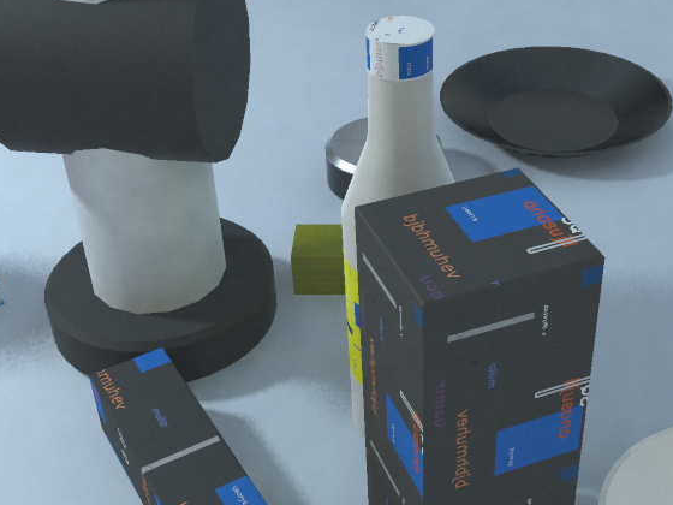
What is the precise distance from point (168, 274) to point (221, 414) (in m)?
0.085

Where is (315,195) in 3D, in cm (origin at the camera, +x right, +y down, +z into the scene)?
(-1.5, -4.2, 79.1)

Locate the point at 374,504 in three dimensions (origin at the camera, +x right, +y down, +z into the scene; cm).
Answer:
(1.8, 12.3, 52.3)

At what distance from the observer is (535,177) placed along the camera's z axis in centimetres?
79.6

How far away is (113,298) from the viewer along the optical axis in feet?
2.075

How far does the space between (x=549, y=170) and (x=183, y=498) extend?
417mm

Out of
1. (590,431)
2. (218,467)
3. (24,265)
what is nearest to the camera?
(218,467)

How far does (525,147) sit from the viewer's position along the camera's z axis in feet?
2.704

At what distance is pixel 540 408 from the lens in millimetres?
432

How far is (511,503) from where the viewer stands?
460 mm

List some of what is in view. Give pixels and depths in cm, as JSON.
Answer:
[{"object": "box", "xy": [475, 366], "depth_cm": 40.5}, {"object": "plate", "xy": [555, 101], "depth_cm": 88.1}]

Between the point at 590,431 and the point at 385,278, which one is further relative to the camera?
the point at 590,431

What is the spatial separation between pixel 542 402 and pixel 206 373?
0.838 feet

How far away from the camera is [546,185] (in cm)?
78.6

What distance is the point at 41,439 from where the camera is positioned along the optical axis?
0.602 metres

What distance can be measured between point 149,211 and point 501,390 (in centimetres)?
25.2

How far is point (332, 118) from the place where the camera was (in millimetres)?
884

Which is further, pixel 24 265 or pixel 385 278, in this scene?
pixel 24 265
